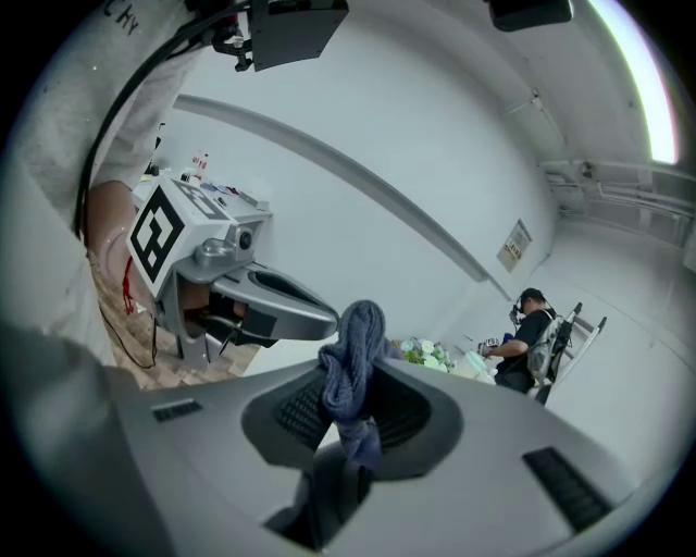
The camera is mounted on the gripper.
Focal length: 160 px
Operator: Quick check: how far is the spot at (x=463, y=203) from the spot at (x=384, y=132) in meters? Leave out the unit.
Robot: 0.98
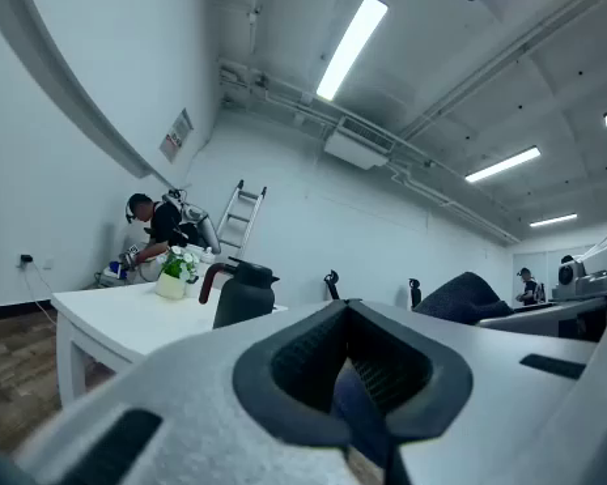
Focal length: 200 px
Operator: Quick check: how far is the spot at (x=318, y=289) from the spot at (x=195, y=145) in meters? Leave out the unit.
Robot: 2.86
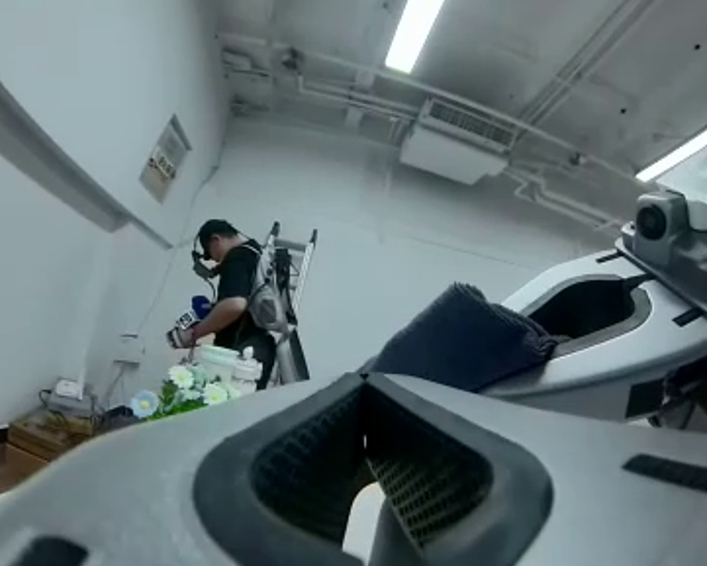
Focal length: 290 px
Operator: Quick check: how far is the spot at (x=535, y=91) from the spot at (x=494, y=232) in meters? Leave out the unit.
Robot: 1.58
